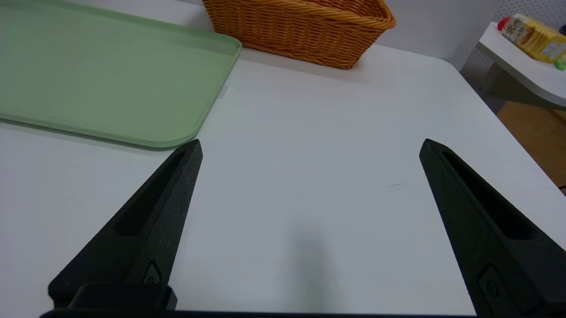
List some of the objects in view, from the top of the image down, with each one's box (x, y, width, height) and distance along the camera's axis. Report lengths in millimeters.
- brown wicker basket: [203, 0, 193, 69], 404 mm
- green tray: [0, 0, 241, 148], 320 mm
- yellow snack package: [501, 14, 65, 49], 680 mm

